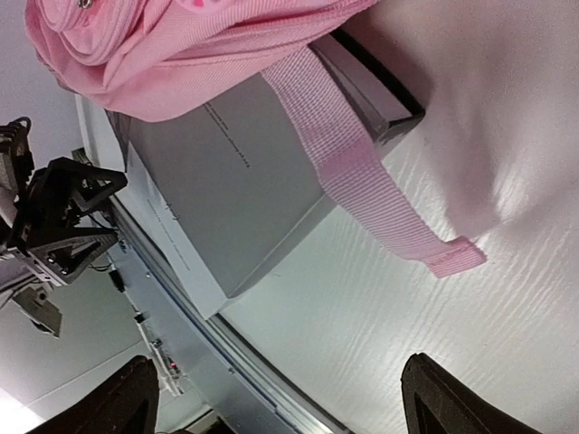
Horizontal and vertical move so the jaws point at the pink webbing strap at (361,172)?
2.6 cm to the right, 5.4 cm up.

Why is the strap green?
The strap is pink, not green.

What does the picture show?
A pink fabric item with a webbing strap lies over a flat grey box-like object on a pale surface, with a black mechanical device at the left and dark gripper tips at the bottom.

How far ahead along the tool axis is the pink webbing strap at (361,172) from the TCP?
~4.2 cm.

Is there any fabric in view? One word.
Yes

